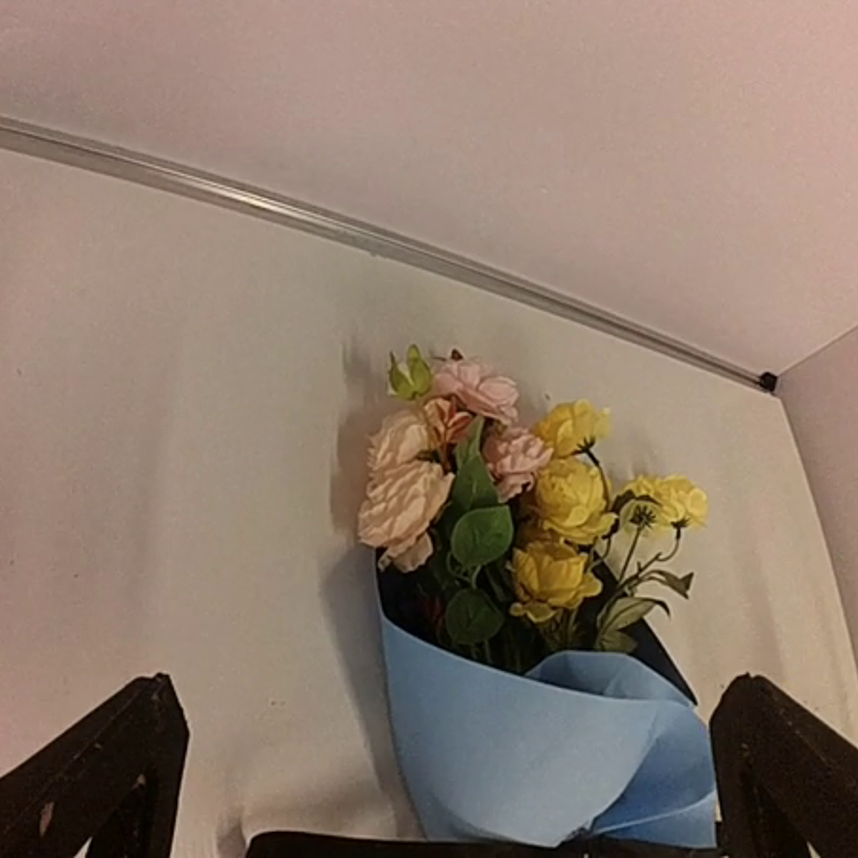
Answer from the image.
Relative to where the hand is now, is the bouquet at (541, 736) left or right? right
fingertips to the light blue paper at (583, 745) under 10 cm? no
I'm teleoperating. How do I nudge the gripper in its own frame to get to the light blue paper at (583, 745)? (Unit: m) right: 0.061 m / down: 0.185 m / forward: 0.113 m
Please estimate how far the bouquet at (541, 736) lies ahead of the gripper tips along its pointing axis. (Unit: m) about 0.115 m
